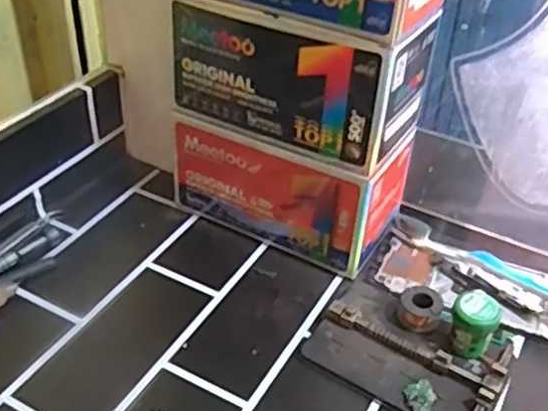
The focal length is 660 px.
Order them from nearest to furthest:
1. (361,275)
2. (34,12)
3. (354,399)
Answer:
1. (354,399)
2. (361,275)
3. (34,12)

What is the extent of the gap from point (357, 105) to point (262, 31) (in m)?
0.085

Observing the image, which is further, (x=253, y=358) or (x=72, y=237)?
(x=72, y=237)

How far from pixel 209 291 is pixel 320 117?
0.158 m

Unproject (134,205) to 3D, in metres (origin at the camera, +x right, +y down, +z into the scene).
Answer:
(-0.125, 0.001, 0.594)

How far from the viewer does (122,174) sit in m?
0.642

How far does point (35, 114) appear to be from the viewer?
53.7 centimetres

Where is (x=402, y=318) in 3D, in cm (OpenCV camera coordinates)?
(9.4, 8.3, 48.7)

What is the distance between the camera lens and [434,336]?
0.480 m

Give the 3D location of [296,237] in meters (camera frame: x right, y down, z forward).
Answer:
(0.018, 0.026, 0.537)

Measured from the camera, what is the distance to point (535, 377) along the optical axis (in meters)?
0.463

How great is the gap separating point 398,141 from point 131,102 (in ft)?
0.851

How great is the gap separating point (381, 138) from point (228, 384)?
19.8cm

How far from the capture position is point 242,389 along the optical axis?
442 millimetres

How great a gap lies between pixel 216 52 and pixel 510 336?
299mm

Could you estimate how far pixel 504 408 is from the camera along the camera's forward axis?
440mm

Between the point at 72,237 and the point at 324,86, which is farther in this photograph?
the point at 72,237

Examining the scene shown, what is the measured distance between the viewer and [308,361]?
462 millimetres

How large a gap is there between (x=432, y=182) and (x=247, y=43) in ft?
0.880

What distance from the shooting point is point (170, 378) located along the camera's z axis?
1.460 feet

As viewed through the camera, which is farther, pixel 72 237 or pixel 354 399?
pixel 72 237

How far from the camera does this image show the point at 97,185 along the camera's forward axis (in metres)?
0.616

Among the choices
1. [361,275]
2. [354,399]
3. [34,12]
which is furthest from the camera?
[34,12]
